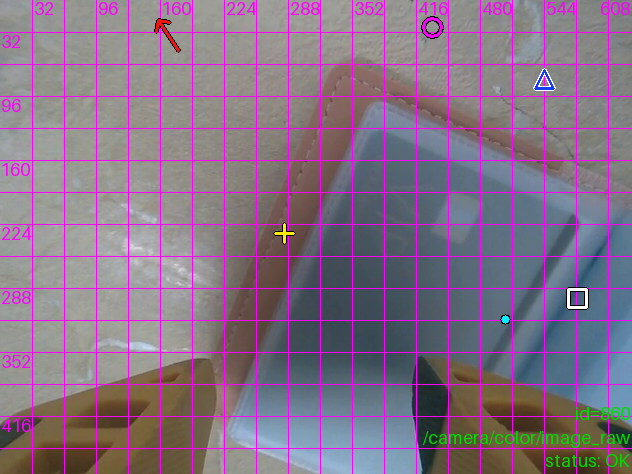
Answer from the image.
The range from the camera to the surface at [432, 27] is 9.0 cm.
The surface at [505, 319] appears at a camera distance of 9.9 cm.
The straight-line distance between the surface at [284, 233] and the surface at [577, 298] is 7.5 cm.
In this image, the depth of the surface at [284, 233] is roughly 10.1 cm.
